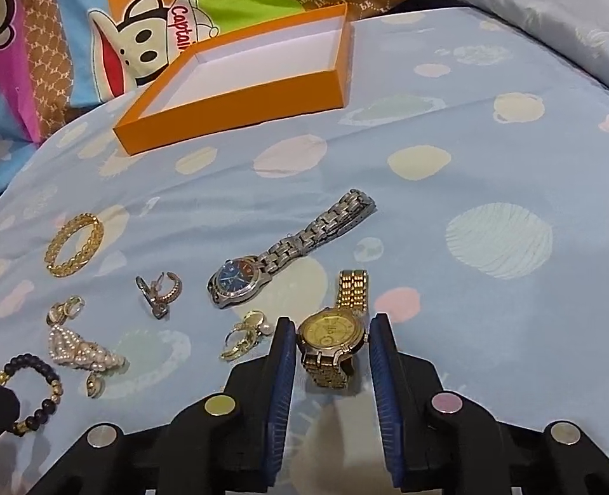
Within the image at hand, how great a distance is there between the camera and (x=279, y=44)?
42.0 cm

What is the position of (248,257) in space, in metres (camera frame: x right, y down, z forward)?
(-0.028, 0.005, 0.195)

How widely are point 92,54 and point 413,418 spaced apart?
0.68 metres

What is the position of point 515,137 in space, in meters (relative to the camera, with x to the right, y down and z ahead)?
(0.124, -0.064, 0.202)

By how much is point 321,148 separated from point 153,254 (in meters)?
0.12

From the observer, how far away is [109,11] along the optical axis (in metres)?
0.48

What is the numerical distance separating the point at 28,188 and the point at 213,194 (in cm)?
31.4

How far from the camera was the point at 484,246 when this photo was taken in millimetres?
160

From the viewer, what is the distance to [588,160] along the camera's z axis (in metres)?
0.17

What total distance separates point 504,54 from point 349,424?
31.2cm

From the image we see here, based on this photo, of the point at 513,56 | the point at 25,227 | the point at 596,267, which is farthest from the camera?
the point at 25,227

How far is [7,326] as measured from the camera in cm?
22.7

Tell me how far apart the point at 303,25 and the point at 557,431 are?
1.518 feet

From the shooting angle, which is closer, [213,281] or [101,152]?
[213,281]

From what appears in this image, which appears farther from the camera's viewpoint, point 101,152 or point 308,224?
point 101,152

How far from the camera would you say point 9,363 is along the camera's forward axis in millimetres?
197

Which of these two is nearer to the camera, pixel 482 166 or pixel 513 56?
pixel 482 166

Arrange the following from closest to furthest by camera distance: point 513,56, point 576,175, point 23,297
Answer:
point 576,175 → point 23,297 → point 513,56

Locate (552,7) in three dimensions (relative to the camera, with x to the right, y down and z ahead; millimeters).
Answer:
(224, -219, 257)

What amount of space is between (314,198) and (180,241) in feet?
0.27

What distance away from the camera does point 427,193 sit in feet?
0.63

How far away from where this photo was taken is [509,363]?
0.12m

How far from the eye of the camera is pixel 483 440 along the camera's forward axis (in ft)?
0.20
